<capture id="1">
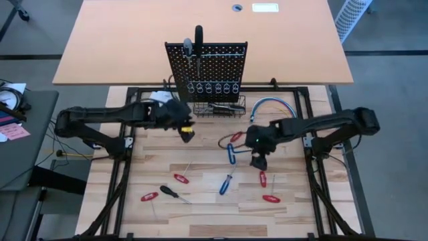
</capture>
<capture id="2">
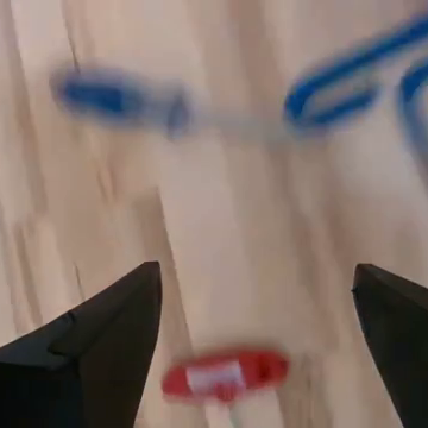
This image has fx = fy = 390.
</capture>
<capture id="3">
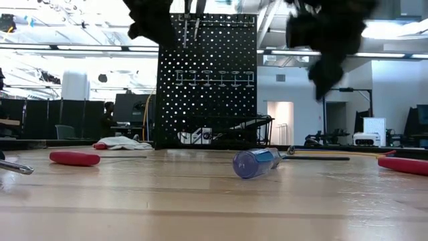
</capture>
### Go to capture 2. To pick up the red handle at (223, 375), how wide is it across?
1.0 inches

